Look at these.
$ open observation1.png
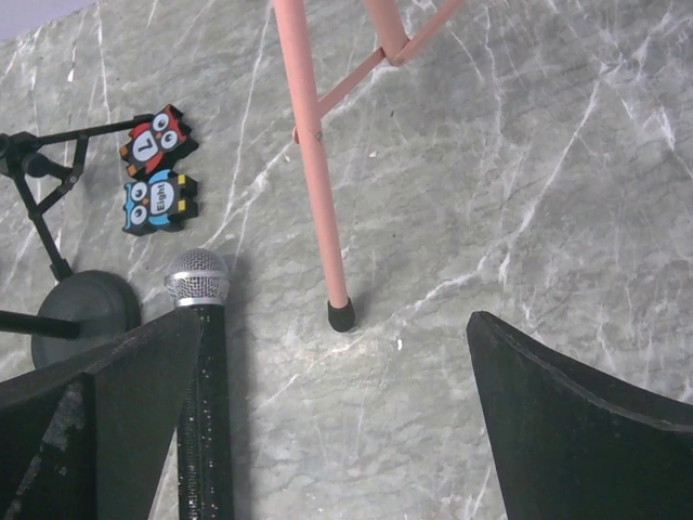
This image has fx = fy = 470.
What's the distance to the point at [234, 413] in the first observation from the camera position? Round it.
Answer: 0.37 m
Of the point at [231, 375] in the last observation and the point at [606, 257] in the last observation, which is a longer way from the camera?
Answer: the point at [231, 375] in the last observation
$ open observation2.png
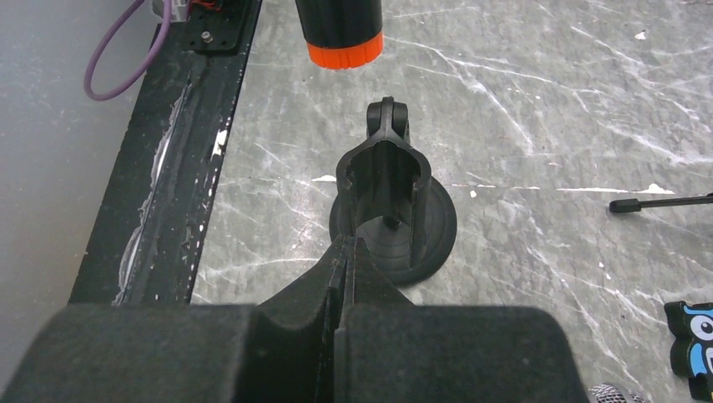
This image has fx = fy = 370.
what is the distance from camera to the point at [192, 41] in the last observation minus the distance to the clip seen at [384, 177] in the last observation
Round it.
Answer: 0.26 m
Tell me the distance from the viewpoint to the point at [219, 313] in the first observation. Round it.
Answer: 0.37 m
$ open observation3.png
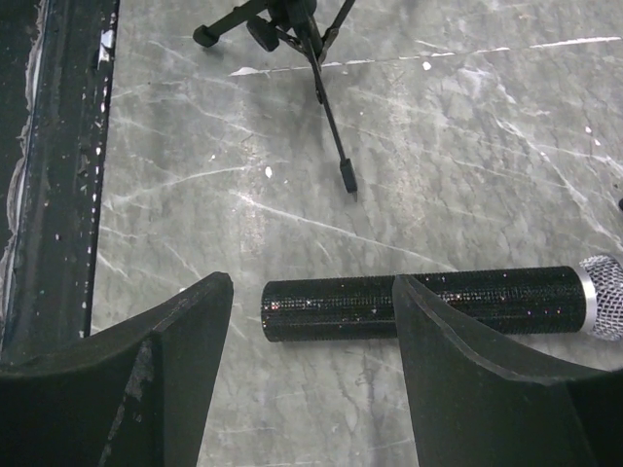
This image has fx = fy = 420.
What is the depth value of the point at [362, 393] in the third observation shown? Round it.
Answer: 0.27 m
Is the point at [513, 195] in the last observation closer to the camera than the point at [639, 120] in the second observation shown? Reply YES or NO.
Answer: YES
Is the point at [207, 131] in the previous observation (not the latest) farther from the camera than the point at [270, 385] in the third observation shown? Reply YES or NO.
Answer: YES
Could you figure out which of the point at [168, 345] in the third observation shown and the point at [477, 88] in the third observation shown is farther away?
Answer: the point at [477, 88] in the third observation shown
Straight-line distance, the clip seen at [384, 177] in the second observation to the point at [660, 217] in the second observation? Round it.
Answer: 0.29 m
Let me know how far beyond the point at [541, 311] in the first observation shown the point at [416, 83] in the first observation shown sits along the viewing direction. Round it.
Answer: 0.07 m
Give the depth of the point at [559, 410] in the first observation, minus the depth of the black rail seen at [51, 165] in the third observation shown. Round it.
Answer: -0.26 m
